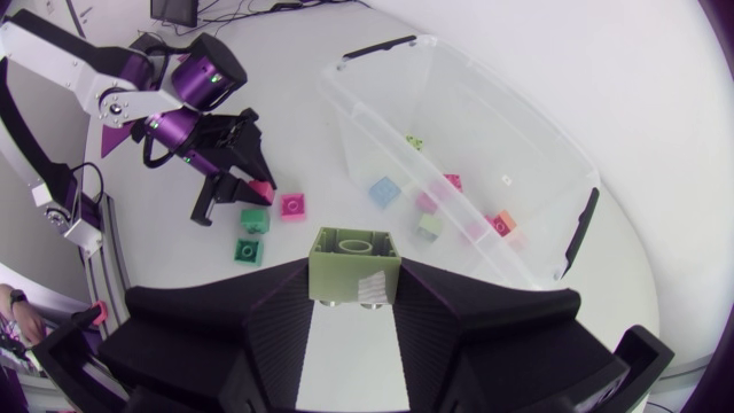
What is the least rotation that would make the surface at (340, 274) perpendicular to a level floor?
55°
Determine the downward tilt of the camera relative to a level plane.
63°
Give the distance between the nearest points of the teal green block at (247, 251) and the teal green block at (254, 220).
0.013 meters
